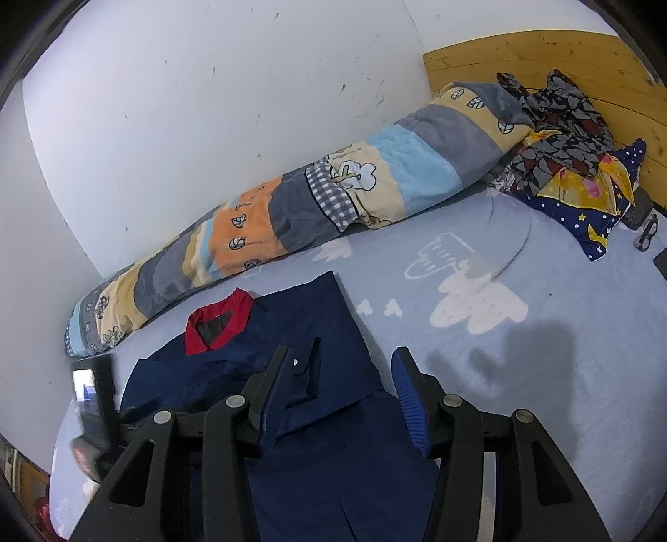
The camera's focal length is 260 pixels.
Question: Depth to the point at (502, 343), please. [centimeters]
Answer: Around 23.4 cm.

Question: For this image, determine the depth of the pale-blue cloud-print bedsheet located at (520, 355). [centimeters]
If it isn't there, say "none".
Answer: Around 21.5 cm.

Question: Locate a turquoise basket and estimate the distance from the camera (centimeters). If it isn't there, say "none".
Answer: none

Question: Check: the point at (543, 384) nearer than 9.2 cm to camera?
Answer: No.

